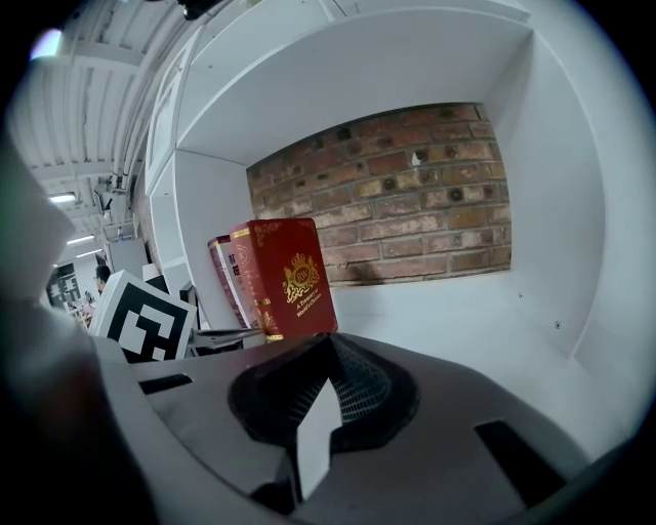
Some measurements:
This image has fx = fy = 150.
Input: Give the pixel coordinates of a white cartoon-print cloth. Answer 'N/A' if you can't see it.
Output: N/A
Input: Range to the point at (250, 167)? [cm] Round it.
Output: I'd say 51 centimeters.
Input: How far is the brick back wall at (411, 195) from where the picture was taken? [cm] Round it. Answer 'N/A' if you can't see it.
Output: The brick back wall at (411, 195) sits about 36 centimeters away.
